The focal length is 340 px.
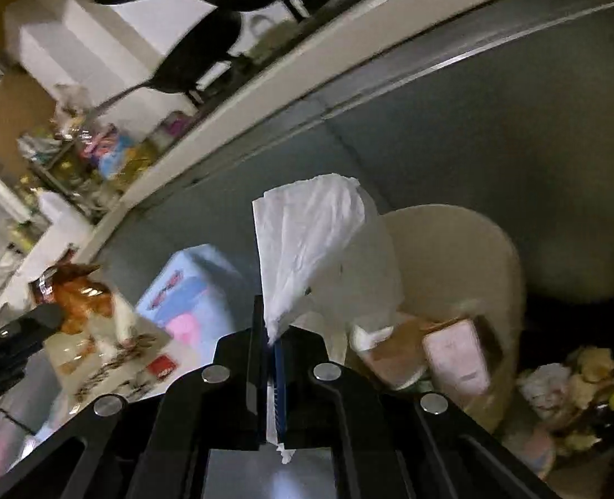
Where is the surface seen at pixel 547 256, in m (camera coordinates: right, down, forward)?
(0.316, 0.016, 0.367)

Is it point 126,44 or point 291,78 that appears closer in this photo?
point 291,78

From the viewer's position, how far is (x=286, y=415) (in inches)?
2.92

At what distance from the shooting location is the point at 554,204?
11.87 inches

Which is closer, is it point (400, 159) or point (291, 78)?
point (291, 78)

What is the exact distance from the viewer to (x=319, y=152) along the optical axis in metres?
0.416

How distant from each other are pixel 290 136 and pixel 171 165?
28.2 cm

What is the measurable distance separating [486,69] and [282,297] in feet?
0.873

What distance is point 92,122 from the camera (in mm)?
987

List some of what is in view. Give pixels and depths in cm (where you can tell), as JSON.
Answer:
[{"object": "wrapper", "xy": [80, 299]}, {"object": "cream bin", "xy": [474, 260], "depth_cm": 24.8}]

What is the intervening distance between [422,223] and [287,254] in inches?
7.89

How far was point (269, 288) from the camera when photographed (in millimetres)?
110

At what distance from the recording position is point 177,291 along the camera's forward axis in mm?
408

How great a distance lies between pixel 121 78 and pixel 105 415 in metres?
1.419

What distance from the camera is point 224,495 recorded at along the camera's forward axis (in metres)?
0.172

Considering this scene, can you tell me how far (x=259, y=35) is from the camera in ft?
2.786

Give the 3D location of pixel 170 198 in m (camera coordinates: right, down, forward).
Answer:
(-0.317, -0.117, 0.743)

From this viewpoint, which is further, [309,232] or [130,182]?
[130,182]
